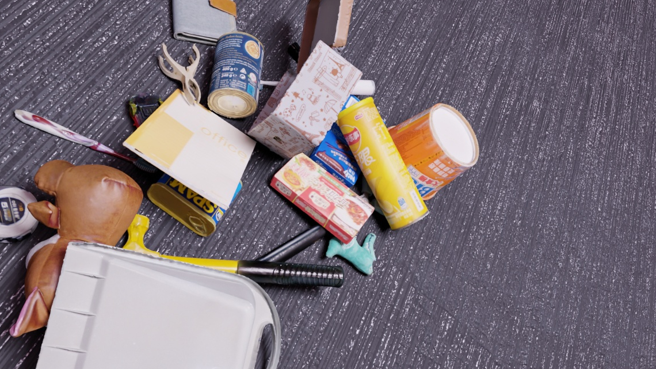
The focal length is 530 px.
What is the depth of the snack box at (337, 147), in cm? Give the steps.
Edges: (349, 95), (349, 187)
Physical span across the line of sight ≈ 15.8 cm
Span in pixels = 187 − 95 = 92 px
Distance = focal length × physical span ÷ span in pixels = 530 × 15.8 ÷ 92 = 91.0 cm
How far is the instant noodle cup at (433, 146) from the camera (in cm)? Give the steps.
Edges: (420, 112), (454, 179)
Physical span across the line of sight ≈ 13.0 cm
Span in pixels = √((454 − 420)² + (179 − 112)²) = 75 px
Distance = focal length × physical span ÷ span in pixels = 530 × 13.0 ÷ 75 = 91.9 cm
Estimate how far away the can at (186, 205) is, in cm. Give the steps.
Edges: (149, 187), (216, 227)
Physical span across the line of sight ≈ 10.8 cm
Span in pixels = √((216 − 149)² + (227 − 187)²) = 78 px
Distance = focal length × physical span ÷ span in pixels = 530 × 10.8 ÷ 78 = 73.4 cm
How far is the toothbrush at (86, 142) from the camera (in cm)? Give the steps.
Edges: (14, 113), (156, 169)
Physical span across the line of sight ≈ 20.3 cm
Span in pixels = √((156 − 14)² + (169 − 113)²) = 153 px
Distance = focal length × physical span ÷ span in pixels = 530 × 20.3 ÷ 153 = 70.3 cm
